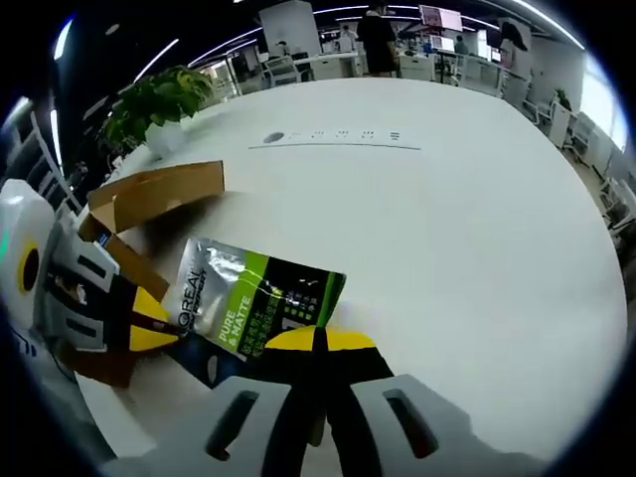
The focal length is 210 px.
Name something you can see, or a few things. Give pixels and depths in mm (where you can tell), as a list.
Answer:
- socket strip (339, 138): 300 mm
- potted plant (159, 99)
- pouch (253, 303): 135 mm
- table (467, 229): 159 mm
- open cardboard shoe box (150, 194): 145 mm

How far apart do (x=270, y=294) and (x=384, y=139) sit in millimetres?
265

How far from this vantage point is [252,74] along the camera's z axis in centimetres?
410.7

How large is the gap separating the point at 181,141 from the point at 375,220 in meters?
0.682

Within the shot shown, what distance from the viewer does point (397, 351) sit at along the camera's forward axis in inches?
4.51

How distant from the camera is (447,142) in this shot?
25.3 cm

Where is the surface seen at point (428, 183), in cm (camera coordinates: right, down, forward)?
(12.2, -5.7, 20.5)

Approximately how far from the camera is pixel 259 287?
0.457 ft

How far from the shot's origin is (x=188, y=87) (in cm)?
40.9

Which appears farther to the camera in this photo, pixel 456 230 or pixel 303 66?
pixel 303 66

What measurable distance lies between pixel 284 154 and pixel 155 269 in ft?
0.807

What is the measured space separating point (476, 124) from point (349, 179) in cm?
33.3

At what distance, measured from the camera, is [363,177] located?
9.01 inches

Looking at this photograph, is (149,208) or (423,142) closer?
(149,208)

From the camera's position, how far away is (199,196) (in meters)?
0.212

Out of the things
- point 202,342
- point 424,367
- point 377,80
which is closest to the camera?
point 424,367

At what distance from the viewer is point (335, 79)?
66.4cm

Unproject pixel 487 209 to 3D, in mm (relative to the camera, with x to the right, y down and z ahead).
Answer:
(178, -27, 167)
